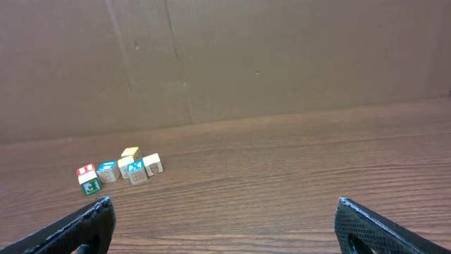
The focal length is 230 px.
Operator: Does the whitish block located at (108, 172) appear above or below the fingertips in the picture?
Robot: above
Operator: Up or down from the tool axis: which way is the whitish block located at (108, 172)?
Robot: down
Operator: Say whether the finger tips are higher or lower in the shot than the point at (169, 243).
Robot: higher
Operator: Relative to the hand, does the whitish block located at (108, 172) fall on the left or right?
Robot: left
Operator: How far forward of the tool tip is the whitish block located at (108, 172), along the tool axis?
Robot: roughly 29.0cm
